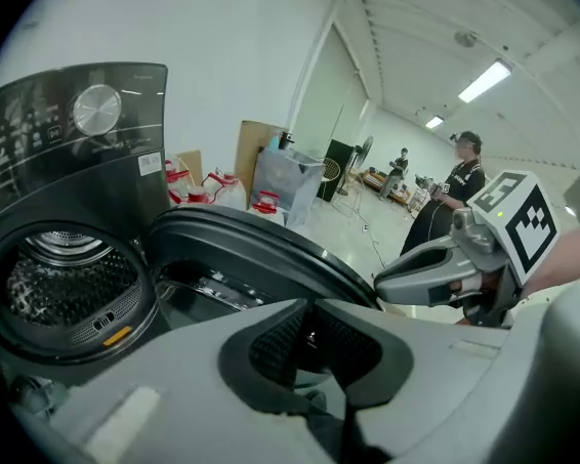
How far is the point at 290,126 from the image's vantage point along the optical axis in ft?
4.782

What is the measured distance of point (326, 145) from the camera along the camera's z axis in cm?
289.0

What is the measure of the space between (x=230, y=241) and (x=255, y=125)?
53.78 inches

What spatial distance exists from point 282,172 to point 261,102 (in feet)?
2.029

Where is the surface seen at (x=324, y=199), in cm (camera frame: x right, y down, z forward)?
(60.1, -58.1, 264.3)

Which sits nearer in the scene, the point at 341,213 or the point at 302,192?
the point at 302,192

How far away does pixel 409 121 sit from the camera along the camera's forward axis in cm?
337.6

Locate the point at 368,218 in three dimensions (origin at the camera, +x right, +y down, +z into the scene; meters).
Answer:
(1.469, -0.245, 2.679)

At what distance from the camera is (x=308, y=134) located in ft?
6.940

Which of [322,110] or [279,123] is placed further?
[322,110]

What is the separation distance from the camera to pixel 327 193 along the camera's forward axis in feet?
8.408

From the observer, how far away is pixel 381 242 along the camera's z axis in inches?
86.17

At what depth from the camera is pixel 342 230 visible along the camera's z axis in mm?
2096

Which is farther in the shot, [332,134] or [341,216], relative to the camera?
[332,134]

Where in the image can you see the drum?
(69, 283)

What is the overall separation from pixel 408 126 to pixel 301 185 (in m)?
5.168

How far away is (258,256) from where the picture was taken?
12.3 centimetres

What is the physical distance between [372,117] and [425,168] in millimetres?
2447
